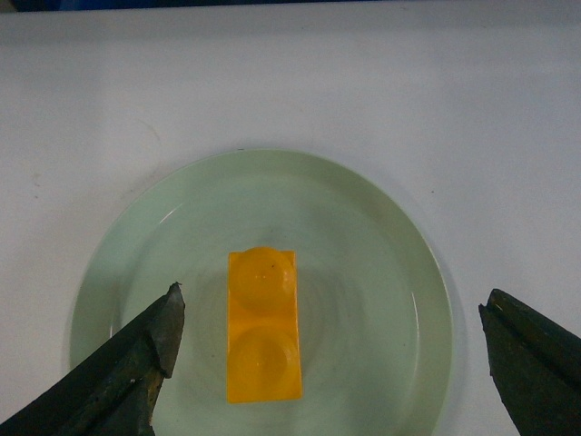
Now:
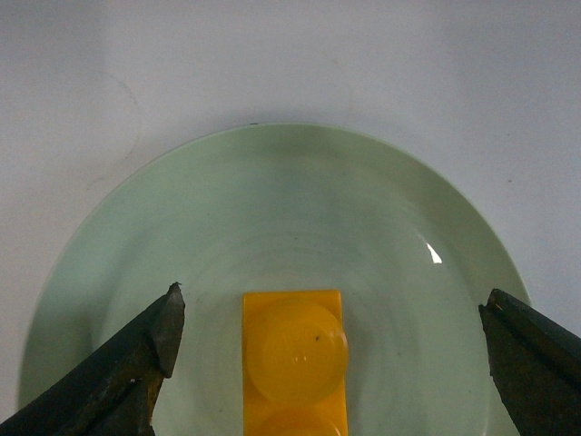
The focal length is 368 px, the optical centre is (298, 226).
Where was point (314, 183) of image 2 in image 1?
[285, 192]
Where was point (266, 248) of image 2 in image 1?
[250, 239]
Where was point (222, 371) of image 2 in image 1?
[215, 327]
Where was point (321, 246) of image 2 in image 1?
[291, 238]
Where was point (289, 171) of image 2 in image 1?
[267, 184]
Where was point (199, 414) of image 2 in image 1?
[196, 359]
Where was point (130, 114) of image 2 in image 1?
[153, 147]
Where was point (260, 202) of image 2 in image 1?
[246, 206]
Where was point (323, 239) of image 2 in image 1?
[292, 233]
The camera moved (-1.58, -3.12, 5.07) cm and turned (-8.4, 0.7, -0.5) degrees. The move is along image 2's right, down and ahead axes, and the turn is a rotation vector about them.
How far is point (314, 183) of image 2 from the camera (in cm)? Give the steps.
Same point in image 1: (285, 192)
Lens distortion: small
Without the rotation = (285, 192) rotated by (8.4, -0.7, 0.5) degrees = (281, 136)
Disparity in y = 136 - 183 = -47 px
Pixels from centre = 136 - 226 = -90 px
Depth = (focal length * move down - pixels from centre * move ahead) / disparity = (368 * (-3.12) - (-90) * 5.07) / (-47) = (-1148.16 - (-456.3)) / (-47) = -691.86 / (-47) = 14.7 cm
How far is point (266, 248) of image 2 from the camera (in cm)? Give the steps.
Same point in image 1: (250, 239)
Lens distortion: small
Without the rotation = (250, 239) rotated by (8.4, -0.7, 0.5) degrees = (245, 184)
Disparity in y = 184 - 248 = -64 px
Pixels from centre = 184 - 226 = -42 px
Depth = (focal length * move down - pixels from centre * move ahead) / disparity = (368 * (-3.12) - (-42) * 5.07) / (-64) = (-1148.16 - (-212.94)) / (-64) = -935.22 / (-64) = 14.6 cm
